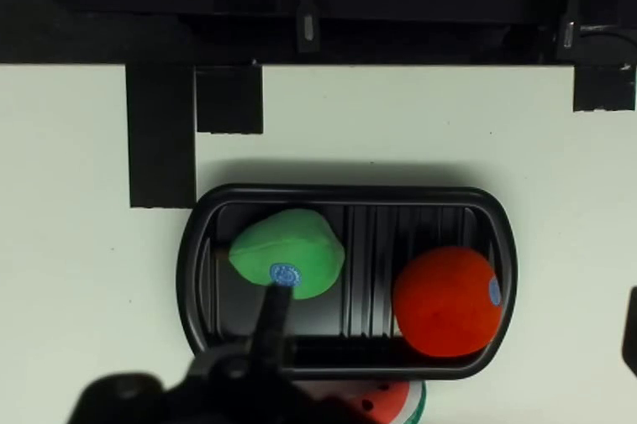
range the green plush toy at column 292, row 252 to the black tray at column 343, row 194 = 62 mm
the orange plush toy at column 446, row 303 z-depth = 422 mm
object width the green plush toy at column 292, row 252 = 74 mm
the orange plush toy at column 446, row 303 width across = 75 mm
